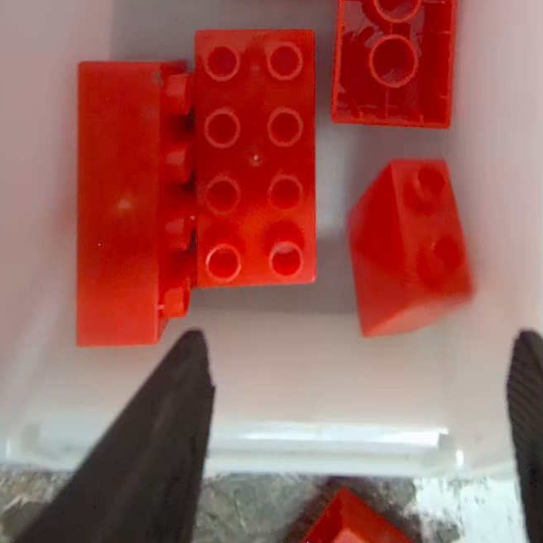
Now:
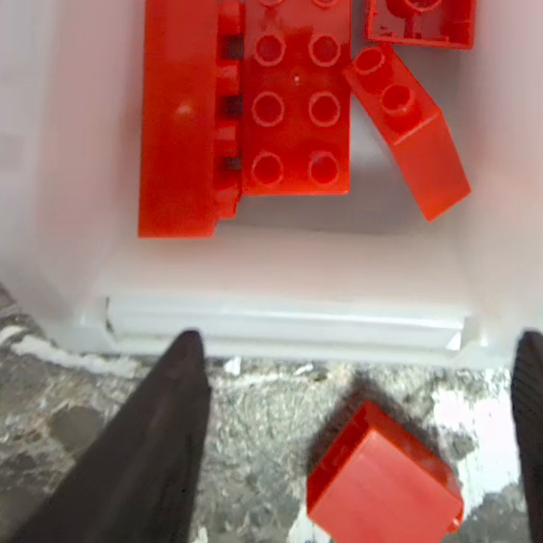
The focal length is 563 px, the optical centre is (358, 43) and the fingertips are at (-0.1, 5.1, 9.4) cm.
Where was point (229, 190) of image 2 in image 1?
[178, 288]
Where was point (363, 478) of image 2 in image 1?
out of view
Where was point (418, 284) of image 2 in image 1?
[390, 392]
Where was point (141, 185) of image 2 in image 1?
[78, 288]
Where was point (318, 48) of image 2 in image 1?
[277, 126]
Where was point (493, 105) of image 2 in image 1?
[471, 198]
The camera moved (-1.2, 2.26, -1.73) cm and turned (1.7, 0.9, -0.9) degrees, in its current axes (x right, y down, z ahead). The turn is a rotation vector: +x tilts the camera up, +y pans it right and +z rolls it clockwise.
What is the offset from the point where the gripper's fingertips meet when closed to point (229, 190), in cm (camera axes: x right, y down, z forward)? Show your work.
Match in image 1: (178, 288)
Lens distortion: small
With the camera's turn undone = (178, 288) rotated by (-1.7, -0.9, 0.9) degrees = (162, 306)
Shift in y = 306 - 190 = 116 px
Pixels from centre = 306 - 43 = 263 px
Depth = (focal length * move down - pixels from centre * move ahead) / shift = (563 * 2.26 - 263 * (-1.73)) / 116 = (1272.38 - (-454.99)) / 116 = 1727.37 / 116 = 14.9 cm
Right of the camera ~ -3.4 cm
Down from the camera ~ 3.6 cm
From the fingertips = (right, down, depth) - fingertips = (-3.4, 3.6, 14.9) - (-0.1, 5.1, 9.4) = (-3.3, -1.5, 5.5) cm
Between the fingers? no
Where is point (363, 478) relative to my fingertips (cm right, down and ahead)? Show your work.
Match in image 1: out of view, so can't triangulate
Depth by eye ~ 17.1 cm
Right of the camera ~ 0.2 cm
Down from the camera ~ 12.4 cm
From the fingertips = (right, down, depth) - fingertips = (0.2, 12.4, 17.1) - (-0.1, 5.1, 9.4) = (0.3, 7.3, 7.7) cm
Between the fingers? no
